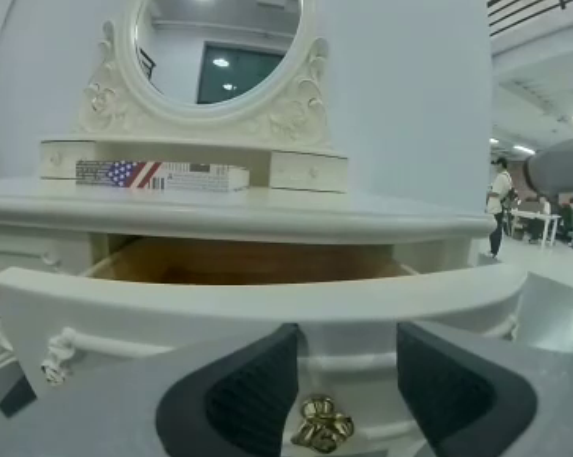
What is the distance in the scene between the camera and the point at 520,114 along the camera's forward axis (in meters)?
2.716

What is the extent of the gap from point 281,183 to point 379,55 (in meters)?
0.530

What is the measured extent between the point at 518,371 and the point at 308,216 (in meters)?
0.190

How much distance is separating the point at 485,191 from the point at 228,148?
0.955 m

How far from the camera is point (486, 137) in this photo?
2.276ft

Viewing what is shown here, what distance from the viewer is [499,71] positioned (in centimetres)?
182.7

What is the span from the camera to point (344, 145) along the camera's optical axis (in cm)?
63.8

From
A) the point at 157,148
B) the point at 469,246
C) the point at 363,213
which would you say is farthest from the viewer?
the point at 157,148

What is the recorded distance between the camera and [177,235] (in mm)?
220

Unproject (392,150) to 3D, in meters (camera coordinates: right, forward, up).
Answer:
(0.319, 0.657, 0.244)

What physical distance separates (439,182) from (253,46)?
4929 mm

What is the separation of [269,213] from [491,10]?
4460 mm

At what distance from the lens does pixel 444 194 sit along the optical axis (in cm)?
71.1

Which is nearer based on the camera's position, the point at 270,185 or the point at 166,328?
the point at 166,328

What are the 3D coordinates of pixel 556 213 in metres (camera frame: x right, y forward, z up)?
(6.188, 3.314, 0.250)

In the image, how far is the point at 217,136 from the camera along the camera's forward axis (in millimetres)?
572

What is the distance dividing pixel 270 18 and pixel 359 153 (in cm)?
517.5

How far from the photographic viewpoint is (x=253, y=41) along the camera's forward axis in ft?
13.160

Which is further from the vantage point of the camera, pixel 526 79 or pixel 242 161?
pixel 526 79

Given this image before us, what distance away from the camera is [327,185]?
51.3 cm

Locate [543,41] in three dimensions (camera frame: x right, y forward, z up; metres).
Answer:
(2.581, 1.121, 2.023)

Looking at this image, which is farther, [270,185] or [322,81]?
[322,81]

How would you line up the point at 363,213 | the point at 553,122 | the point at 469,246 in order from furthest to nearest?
the point at 553,122
the point at 469,246
the point at 363,213
